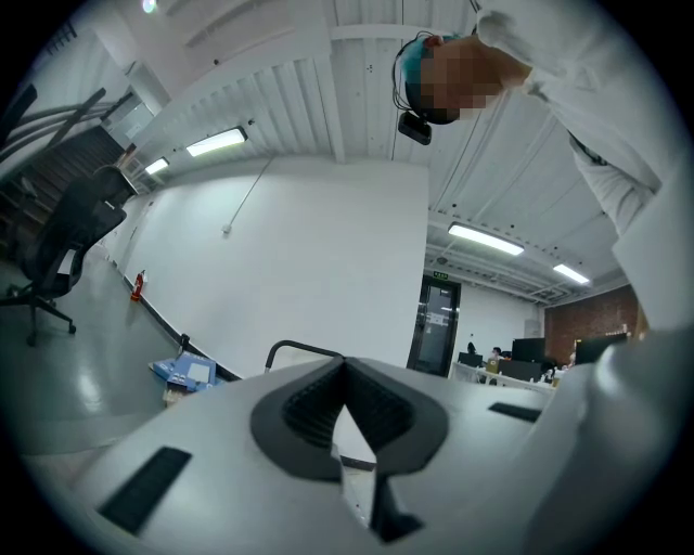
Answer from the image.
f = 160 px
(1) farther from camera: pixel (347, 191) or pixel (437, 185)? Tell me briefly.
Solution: Pixel (437, 185) sits farther back.
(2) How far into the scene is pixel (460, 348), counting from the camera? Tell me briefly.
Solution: Close to 3.20 m.
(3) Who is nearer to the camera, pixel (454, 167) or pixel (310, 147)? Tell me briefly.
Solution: Pretty sure it's pixel (454, 167).
